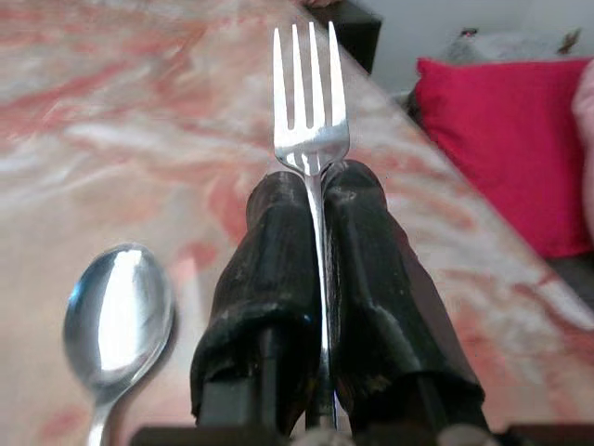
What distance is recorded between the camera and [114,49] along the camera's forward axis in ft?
1.207

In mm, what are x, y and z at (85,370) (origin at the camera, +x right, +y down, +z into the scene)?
(-76, 54, 135)

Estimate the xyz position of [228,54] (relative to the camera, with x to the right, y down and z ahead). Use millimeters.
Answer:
(-68, -169, 379)

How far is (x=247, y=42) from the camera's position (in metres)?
0.406

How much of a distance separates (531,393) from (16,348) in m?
0.214

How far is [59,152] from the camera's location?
0.245 meters

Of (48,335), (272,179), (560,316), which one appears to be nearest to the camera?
(272,179)

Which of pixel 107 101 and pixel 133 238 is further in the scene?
pixel 107 101

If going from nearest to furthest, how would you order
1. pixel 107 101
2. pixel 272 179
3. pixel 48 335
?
1. pixel 272 179
2. pixel 48 335
3. pixel 107 101

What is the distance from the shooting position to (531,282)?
0.204 meters

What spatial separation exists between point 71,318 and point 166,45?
1.074 ft

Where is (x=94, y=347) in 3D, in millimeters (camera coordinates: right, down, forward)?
(-74, 46, 137)

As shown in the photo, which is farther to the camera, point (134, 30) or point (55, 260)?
point (134, 30)

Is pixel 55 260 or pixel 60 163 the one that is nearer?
pixel 55 260

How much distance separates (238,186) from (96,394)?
0.448 ft

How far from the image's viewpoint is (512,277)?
205 mm

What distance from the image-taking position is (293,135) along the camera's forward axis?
0.373 feet

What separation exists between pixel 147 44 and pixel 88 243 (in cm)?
27.5

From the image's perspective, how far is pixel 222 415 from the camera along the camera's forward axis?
0.064 m

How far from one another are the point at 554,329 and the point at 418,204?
0.323ft

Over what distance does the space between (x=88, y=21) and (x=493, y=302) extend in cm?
48.0

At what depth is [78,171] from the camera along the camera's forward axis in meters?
0.233

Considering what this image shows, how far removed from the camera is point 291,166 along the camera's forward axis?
0.353 feet
